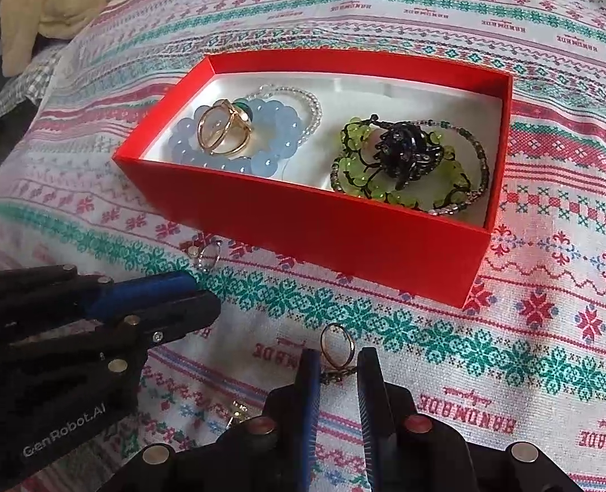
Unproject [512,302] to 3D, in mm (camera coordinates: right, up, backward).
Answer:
(87, -23, -124)

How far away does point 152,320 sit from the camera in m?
0.123

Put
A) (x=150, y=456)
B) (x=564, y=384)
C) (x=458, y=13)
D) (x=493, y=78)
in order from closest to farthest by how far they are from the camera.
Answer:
(x=150, y=456)
(x=564, y=384)
(x=493, y=78)
(x=458, y=13)

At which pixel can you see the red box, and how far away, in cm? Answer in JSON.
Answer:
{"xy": [338, 235], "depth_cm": 12.5}

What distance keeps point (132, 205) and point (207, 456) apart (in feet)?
0.642

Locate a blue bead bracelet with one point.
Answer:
(249, 139)

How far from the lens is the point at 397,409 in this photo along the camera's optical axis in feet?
0.264

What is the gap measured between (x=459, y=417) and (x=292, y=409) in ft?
0.229

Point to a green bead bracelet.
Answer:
(354, 168)

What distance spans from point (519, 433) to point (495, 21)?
31.9 centimetres

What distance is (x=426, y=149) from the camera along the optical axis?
12.0 centimetres

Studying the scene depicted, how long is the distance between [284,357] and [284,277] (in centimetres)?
3.7

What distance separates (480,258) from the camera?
97 millimetres

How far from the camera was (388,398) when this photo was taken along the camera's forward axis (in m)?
0.085

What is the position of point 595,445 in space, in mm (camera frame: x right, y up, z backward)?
(114, -77, -82)

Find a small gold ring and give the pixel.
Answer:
[336, 343]

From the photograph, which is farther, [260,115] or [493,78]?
[260,115]

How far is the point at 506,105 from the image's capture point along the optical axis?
0.113 m

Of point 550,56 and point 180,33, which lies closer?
point 550,56

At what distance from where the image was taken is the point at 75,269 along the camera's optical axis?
0.151 meters

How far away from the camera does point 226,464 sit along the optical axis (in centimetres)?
6.2
